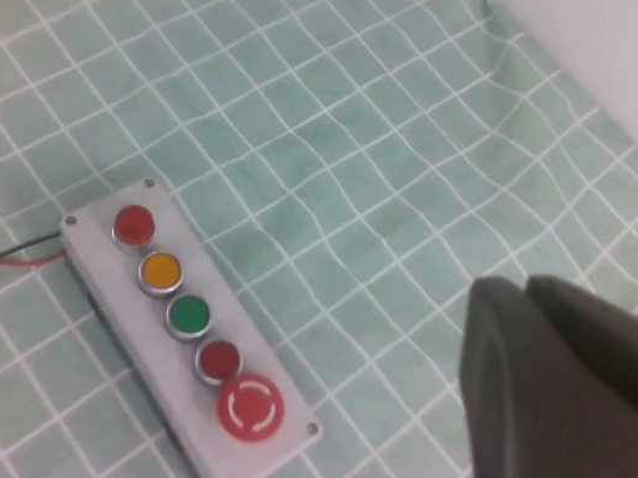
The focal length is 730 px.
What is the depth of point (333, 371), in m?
0.53
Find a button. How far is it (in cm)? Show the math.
Pixel: (251, 410)
Opposite edges: (250, 373), (250, 440)
Apparent size = 440 − 373 = 67 px
Actual size ≈ 3.7 cm
Depth = focal length × actual size / apparent size = 730 × 3.7 / 67 = 40.3 cm
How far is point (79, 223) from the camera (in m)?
0.48
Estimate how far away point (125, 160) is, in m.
0.58
